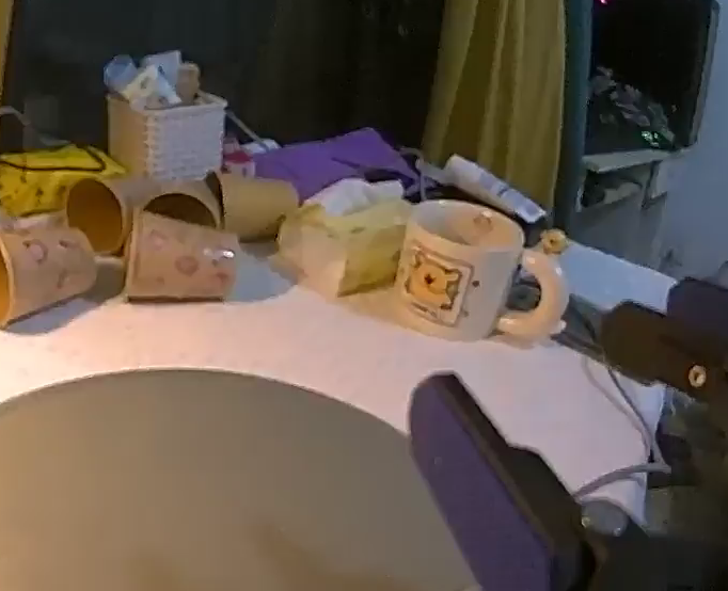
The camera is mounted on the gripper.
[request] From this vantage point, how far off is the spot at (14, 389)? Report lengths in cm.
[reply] 36.2
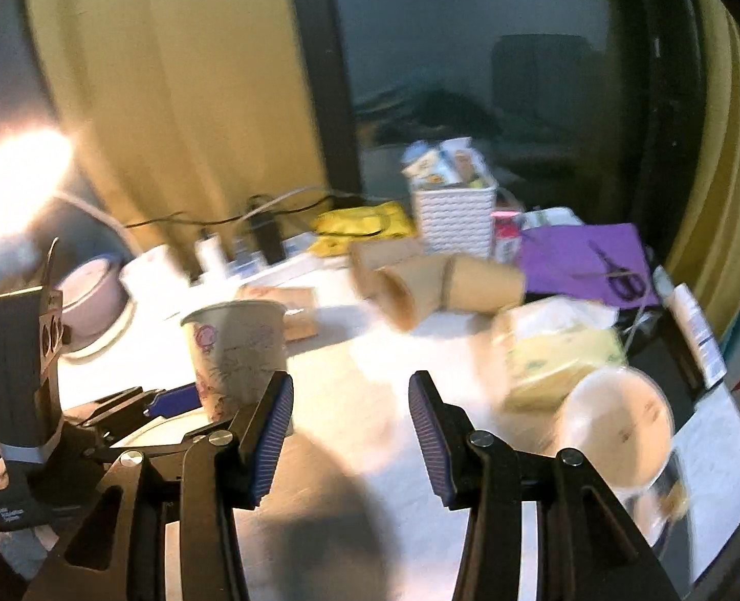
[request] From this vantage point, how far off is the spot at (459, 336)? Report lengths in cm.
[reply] 32.9
